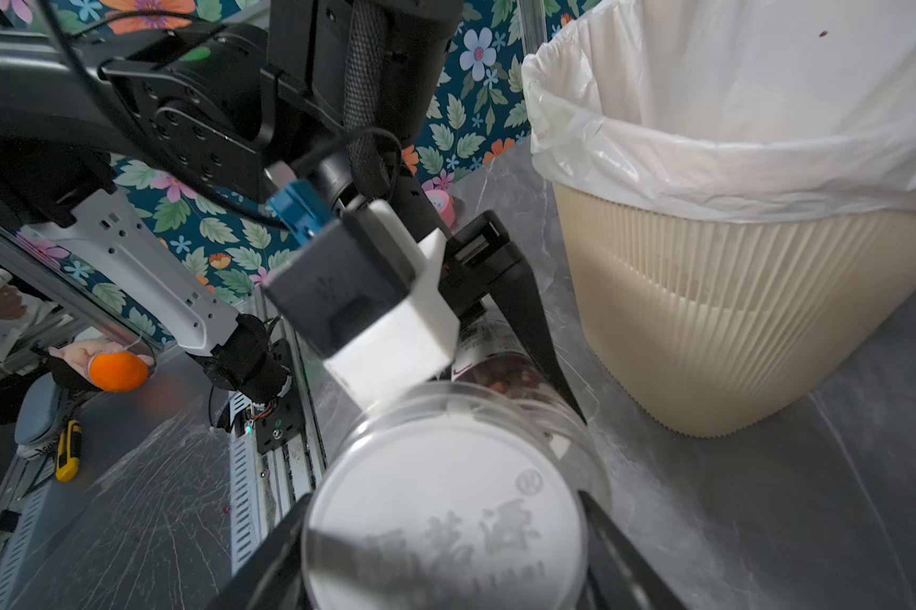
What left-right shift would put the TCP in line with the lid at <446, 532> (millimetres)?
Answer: 2 millimeters right
